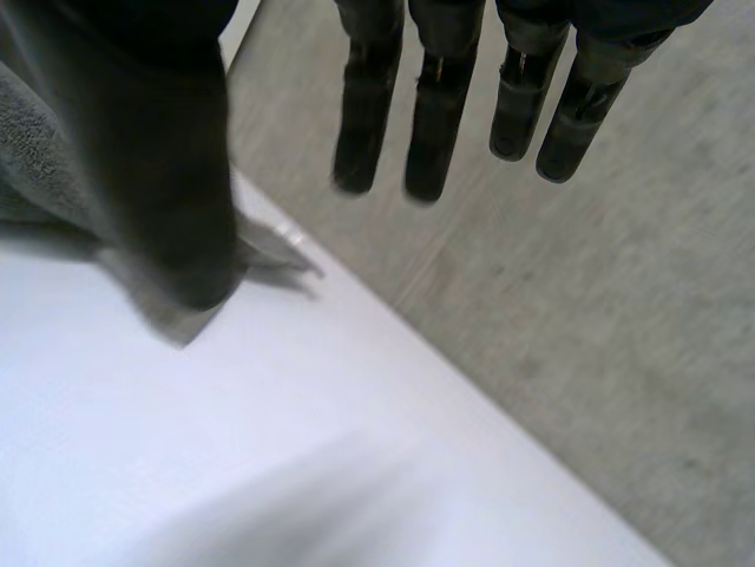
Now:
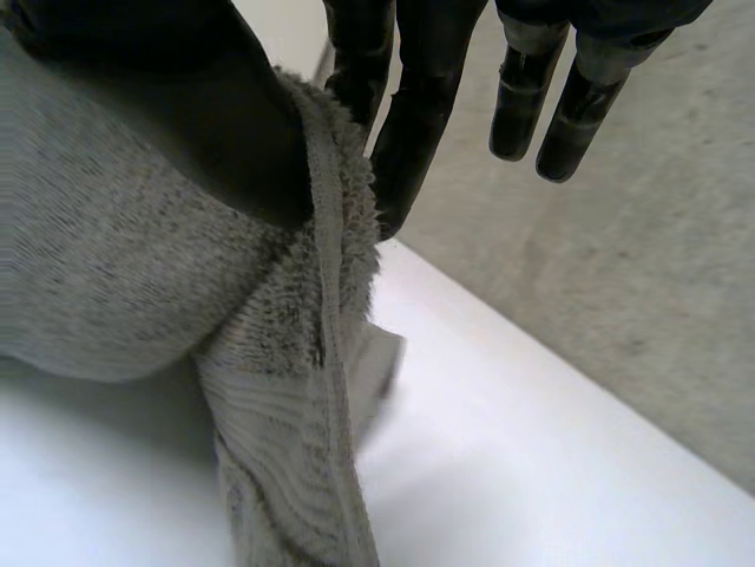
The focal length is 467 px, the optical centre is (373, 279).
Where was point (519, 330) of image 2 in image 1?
[424, 341]
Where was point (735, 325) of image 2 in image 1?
[621, 354]
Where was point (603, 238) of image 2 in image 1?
[512, 257]
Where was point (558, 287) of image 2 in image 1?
[465, 302]
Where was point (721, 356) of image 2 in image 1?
[606, 383]
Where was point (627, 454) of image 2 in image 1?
[511, 476]
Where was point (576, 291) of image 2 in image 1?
[481, 307]
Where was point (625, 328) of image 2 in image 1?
[524, 349]
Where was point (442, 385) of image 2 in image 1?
[333, 400]
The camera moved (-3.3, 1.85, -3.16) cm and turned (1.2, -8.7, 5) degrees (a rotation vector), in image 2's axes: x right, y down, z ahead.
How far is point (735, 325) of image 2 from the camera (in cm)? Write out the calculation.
Match in image 1: (621, 354)
Lens distortion: small
Without the rotation = (621, 354) rotated by (-1.2, 8.7, -5) degrees = (729, 345)
Parallax in y = 345 - 325 = 20 px
Pixels from centre = 345 - 279 = 66 px
Depth = (focal length * move down - pixels from centre * move ahead) / parallax = (467 * 1.85 - 66 * (-3.16)) / 20 = (863.95 - (-208.56)) / 20 = 1072.51 / 20 = 53.6 cm
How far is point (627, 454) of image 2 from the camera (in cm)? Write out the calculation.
Match in image 1: (511, 476)
Lens distortion: small
Without the rotation = (511, 476) rotated by (-1.2, 8.7, -5) degrees = (613, 483)
Parallax in y = 483 - 454 = 29 px
Pixels from centre = 483 - 279 = 204 px
Depth = (focal length * move down - pixels from centre * move ahead) / parallax = (467 * 1.85 - 204 * (-3.16)) / 29 = (863.95 - (-644.64)) / 29 = 1508.59 / 29 = 52.0 cm
